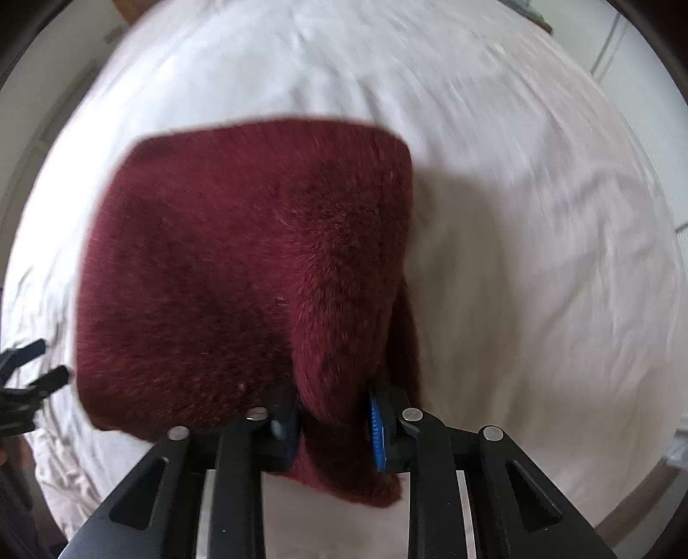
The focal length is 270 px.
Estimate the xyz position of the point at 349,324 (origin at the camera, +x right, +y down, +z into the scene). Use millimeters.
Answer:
(6, 11, 96)

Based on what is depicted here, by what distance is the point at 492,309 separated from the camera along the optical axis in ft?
0.539

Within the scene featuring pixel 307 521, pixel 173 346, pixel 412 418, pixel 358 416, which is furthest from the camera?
pixel 307 521

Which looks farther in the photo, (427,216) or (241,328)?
(427,216)

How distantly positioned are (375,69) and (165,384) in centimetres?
34.5

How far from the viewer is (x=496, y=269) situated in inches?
6.59

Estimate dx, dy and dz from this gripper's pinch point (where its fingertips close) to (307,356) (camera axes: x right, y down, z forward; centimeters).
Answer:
(-1.1, -1.4, -3.5)

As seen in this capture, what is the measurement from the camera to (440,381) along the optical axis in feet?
0.535

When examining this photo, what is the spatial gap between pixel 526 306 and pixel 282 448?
186mm

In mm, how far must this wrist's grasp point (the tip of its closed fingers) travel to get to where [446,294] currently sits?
94

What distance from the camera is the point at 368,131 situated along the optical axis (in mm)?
131

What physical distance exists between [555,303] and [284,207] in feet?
0.677

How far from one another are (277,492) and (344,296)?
0.171m

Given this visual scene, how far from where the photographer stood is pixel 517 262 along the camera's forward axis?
0.165 metres

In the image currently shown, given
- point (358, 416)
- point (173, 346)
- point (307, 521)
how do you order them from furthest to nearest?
point (307, 521) → point (173, 346) → point (358, 416)

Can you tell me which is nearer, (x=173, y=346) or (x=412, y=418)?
(x=412, y=418)

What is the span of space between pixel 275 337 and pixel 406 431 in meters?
0.073

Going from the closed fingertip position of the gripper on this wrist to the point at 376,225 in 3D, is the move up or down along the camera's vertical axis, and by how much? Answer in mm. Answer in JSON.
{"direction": "up", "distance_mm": 66}

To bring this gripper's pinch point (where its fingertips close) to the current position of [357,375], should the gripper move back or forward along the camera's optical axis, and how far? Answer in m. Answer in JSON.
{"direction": "back", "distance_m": 0.035}

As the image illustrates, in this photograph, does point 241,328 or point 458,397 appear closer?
point 241,328

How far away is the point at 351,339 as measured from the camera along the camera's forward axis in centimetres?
9.5

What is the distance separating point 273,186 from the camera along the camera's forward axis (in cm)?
12.6

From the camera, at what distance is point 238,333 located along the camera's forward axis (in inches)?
4.77

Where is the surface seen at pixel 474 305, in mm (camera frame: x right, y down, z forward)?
(98, 9, 167)

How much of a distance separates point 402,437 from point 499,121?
0.283 metres

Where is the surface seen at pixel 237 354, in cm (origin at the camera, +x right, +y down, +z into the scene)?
(-4.6, 2.9, 11.8)

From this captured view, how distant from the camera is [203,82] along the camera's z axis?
10.36 inches
